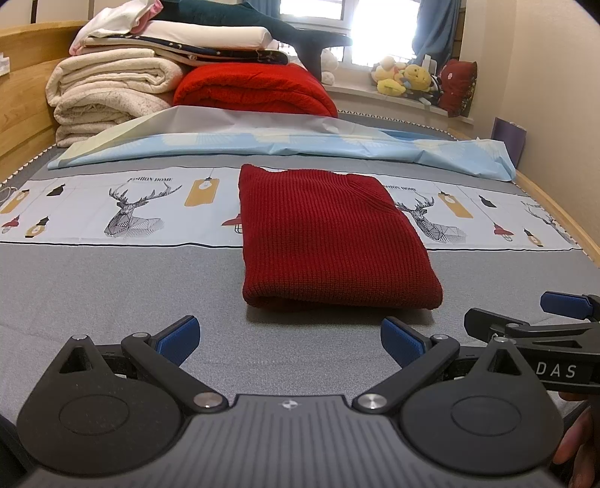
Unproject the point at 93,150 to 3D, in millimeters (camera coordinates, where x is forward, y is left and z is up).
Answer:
(672, 622, 314)

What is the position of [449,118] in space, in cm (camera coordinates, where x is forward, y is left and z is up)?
(128.9, -90.9, 76.3)

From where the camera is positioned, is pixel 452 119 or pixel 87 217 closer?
pixel 87 217

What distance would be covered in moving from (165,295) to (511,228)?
77.5 centimetres

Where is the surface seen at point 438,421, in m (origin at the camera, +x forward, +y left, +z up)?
(0.048, -0.033, -0.039)

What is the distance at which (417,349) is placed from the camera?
9.7 cm

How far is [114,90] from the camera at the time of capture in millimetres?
692

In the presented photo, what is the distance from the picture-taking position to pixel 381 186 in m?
0.442

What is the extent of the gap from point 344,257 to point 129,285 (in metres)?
0.286

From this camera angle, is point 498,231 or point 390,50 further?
point 390,50

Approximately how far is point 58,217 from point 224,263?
16.75 inches

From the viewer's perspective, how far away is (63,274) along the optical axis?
0.332 m

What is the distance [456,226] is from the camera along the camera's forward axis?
1.739ft

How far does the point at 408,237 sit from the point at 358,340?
5.60 inches

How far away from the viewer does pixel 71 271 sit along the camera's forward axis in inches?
13.37

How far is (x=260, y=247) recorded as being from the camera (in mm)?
323

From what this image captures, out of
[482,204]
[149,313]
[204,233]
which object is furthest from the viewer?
[482,204]

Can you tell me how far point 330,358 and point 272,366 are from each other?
0.064m

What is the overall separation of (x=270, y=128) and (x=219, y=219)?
519 mm

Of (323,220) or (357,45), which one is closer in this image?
(323,220)

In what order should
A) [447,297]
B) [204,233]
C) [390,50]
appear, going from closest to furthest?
[447,297] → [204,233] → [390,50]

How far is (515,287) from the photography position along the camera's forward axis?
1.275ft

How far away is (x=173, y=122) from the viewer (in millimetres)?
755
